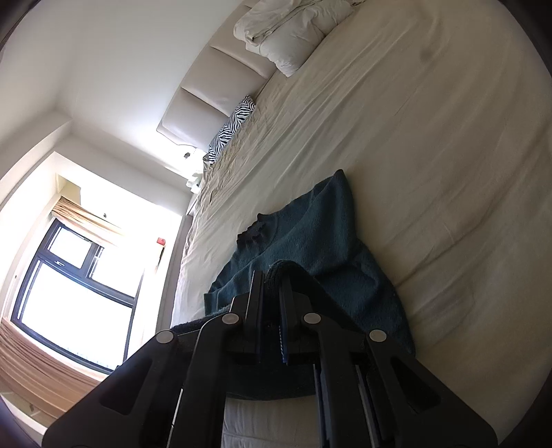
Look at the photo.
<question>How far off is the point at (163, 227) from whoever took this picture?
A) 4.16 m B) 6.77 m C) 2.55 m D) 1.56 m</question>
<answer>C)</answer>
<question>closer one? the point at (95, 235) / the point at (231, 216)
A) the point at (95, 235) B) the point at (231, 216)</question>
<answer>B)</answer>
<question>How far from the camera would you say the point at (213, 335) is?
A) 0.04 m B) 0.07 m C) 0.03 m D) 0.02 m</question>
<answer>B)</answer>
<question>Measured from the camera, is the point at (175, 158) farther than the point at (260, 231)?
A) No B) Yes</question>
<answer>B)</answer>
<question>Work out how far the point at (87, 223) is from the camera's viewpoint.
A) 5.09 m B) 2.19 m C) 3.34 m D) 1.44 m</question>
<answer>B)</answer>
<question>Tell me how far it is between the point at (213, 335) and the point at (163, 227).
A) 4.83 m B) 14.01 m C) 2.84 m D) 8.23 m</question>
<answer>C)</answer>
